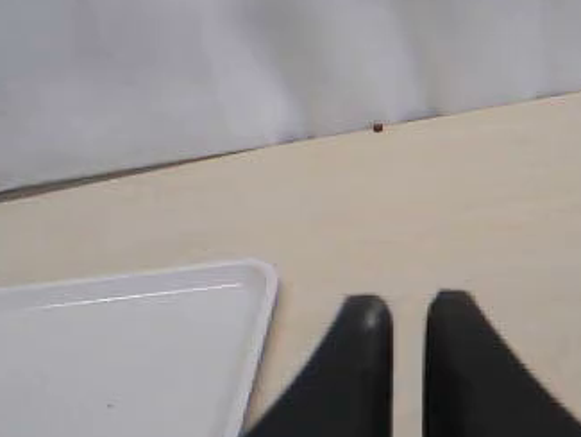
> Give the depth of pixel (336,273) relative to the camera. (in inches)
20.9
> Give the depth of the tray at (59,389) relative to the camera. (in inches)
19.5
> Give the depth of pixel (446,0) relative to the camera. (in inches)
24.8
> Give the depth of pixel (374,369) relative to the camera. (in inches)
3.7
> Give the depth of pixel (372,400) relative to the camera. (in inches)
3.5
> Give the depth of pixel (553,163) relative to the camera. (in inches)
23.1
